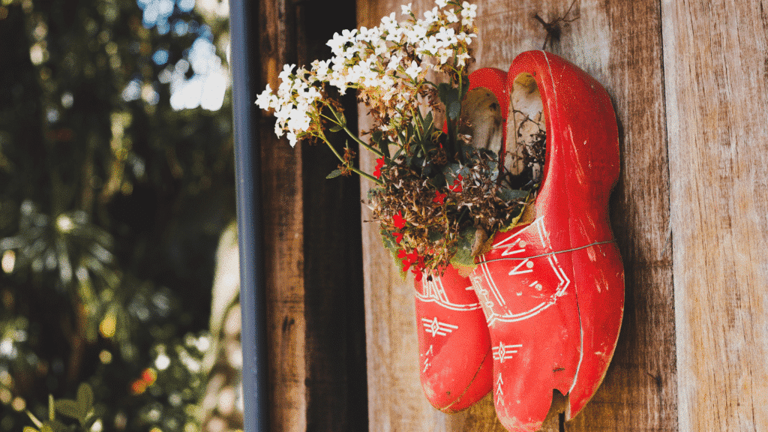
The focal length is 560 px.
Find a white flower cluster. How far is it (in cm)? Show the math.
Position in the image: (293, 102)
Edge pixels: (291, 145), (295, 64)
Apparent size = √((295 - 291)² + (145 - 64)²) = 81 px
Actual size ≈ 5.9 cm
Depth = focal length × actual size / apparent size = 560 × 5.9 / 81 = 40.8 cm
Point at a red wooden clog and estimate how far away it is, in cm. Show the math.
Position in the image: (454, 291)
Edge pixels: (445, 411), (489, 67)
Apparent size = √((489 - 445)² + (411 - 67)²) = 347 px
Actual size ≈ 27.6 cm
Depth = focal length × actual size / apparent size = 560 × 27.6 / 347 = 44.5 cm
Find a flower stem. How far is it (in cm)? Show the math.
Position in the image: (350, 166)
Edge pixels: (320, 136), (382, 184)
Apparent size = √((382 - 320)² + (184 - 136)²) = 78 px
Actual size ≈ 5.7 cm
Depth = focal length × actual size / apparent size = 560 × 5.7 / 78 = 40.9 cm
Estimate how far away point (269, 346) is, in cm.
58.1
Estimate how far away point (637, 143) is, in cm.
44.3
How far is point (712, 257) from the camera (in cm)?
41.4
